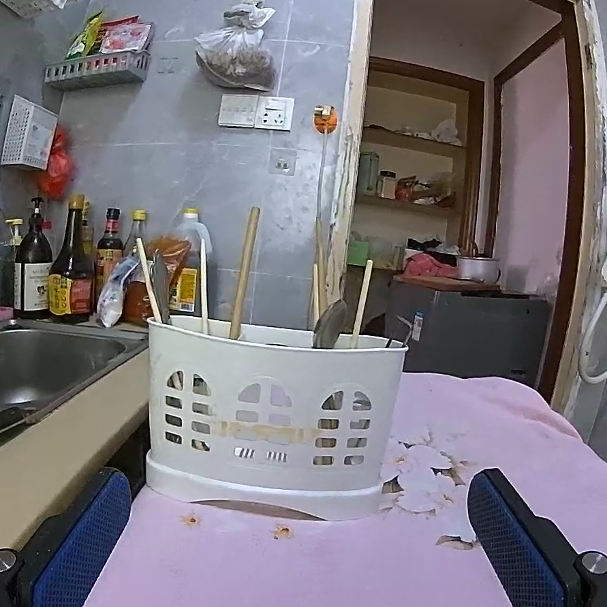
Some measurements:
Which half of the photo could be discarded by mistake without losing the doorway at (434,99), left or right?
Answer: left
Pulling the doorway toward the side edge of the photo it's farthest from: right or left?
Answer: left
